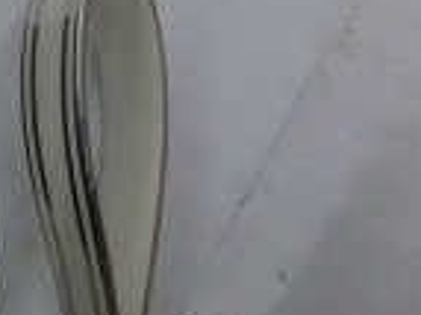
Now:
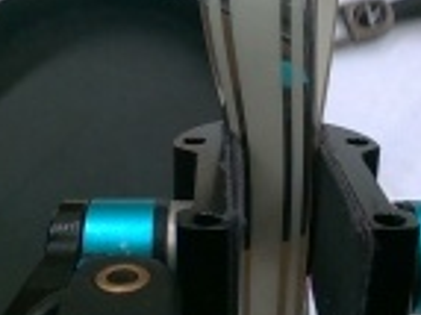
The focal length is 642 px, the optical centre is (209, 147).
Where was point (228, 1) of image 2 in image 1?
moved
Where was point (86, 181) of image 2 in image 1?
out of view
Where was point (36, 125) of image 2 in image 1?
out of view
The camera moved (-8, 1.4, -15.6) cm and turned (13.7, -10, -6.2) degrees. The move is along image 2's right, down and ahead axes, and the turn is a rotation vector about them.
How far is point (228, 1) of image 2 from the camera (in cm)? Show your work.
Match in image 1: it moved, so can't triangulate
Depth by eye ~ 8.8 cm
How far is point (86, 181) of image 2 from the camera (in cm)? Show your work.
Match in image 1: out of view, so can't triangulate
Depth by eye ~ 28.2 cm
